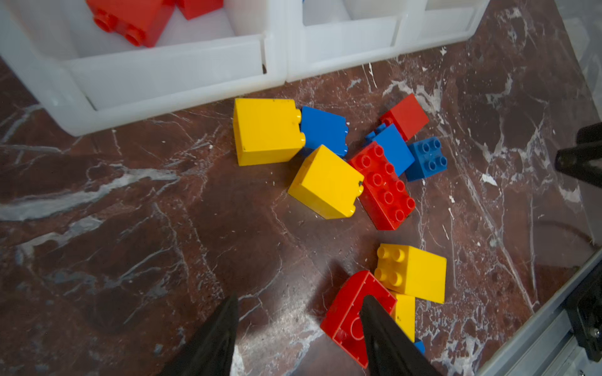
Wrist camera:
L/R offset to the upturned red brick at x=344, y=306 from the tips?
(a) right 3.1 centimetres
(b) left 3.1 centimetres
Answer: (a)
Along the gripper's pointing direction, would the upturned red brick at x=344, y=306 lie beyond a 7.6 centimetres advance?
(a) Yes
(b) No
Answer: (b)
